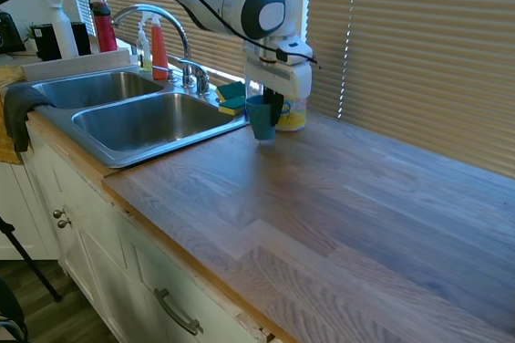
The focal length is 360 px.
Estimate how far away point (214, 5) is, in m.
0.634
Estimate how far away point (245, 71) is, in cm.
85.0
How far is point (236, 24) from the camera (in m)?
0.622
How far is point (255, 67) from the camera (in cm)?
81.4
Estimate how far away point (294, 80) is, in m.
0.723
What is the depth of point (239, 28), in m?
0.626
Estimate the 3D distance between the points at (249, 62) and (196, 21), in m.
0.172
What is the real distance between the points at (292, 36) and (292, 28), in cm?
1.5
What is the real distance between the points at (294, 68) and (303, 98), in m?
0.064
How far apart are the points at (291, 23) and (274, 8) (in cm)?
8.5
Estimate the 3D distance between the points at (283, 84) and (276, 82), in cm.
2.1
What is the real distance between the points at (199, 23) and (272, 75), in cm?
18.4
